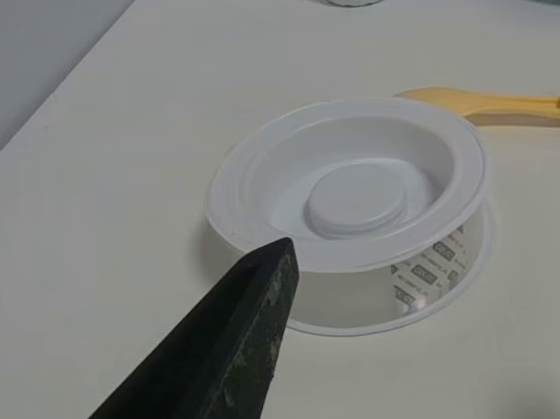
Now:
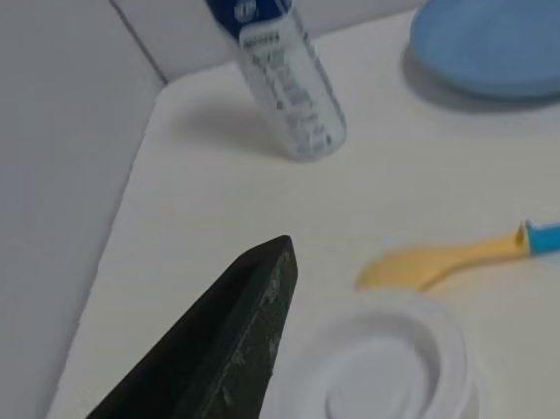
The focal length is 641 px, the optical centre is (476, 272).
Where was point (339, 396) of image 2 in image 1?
[324, 195]
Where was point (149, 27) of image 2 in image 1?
out of view
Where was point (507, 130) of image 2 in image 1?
out of view
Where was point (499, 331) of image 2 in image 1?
[518, 184]
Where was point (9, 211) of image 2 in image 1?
out of view
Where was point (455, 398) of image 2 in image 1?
[461, 206]
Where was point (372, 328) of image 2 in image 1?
[379, 137]
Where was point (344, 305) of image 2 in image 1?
[354, 105]
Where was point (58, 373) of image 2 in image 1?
[13, 138]
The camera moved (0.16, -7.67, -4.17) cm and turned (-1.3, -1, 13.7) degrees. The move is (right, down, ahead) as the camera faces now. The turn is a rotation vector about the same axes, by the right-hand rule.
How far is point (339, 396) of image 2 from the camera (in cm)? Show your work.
Same point in image 1: (324, 195)
Lens distortion: small
With the camera's turn undone = (324, 195) rotated by (1.3, 1, -13.7) degrees = (320, 218)
Disparity in y = 218 - 396 = -178 px
Pixels from centre = 218 - 272 = -54 px
Depth = (focal length · move down - pixels from centre · move ahead) / disparity = (641 · (-7.67) - (-54) · (-4.17)) / (-178) = (-4916.47 - 225.18) / (-178) = -5141.65 / (-178) = 28.9 cm
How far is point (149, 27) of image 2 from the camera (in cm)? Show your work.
Same point in image 1: out of view, so can't triangulate
Depth ≈ 55.1 cm
